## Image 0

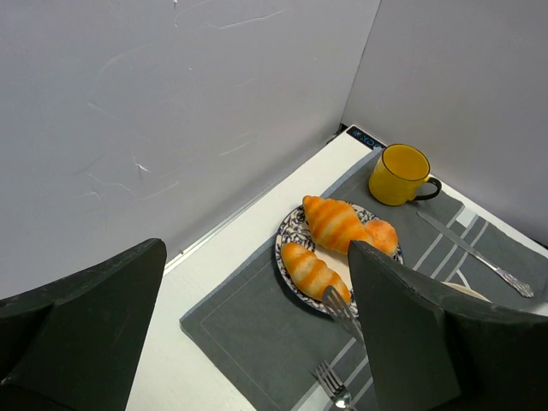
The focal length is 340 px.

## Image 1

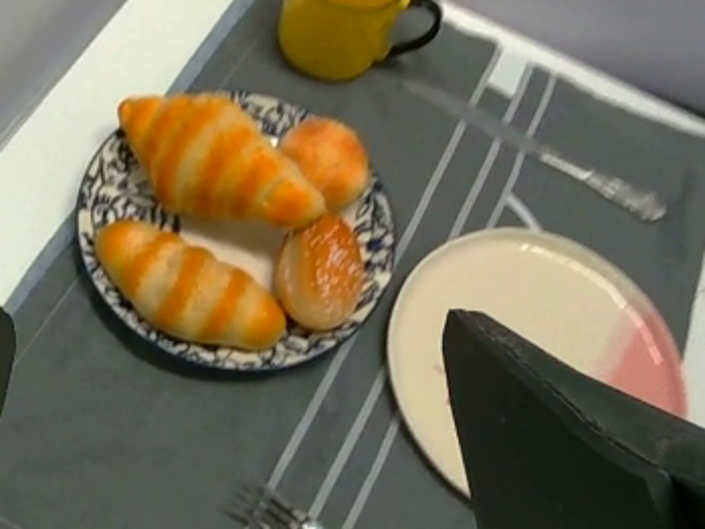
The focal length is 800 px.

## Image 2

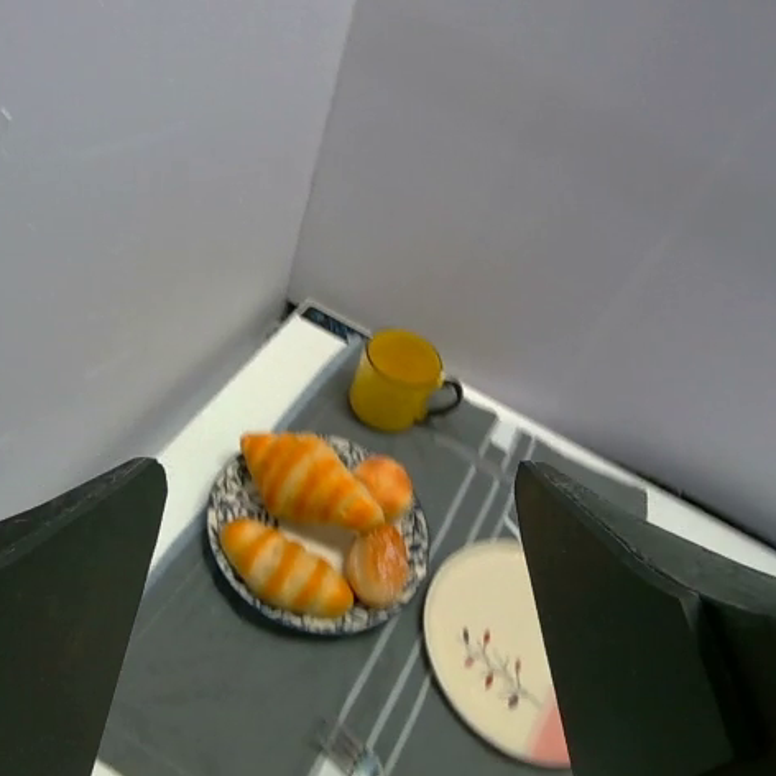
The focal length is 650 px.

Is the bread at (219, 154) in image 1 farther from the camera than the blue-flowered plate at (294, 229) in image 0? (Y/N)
N
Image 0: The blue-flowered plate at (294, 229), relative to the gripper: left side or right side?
right
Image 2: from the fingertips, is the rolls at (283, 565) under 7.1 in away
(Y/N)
N
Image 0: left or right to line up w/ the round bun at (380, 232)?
right
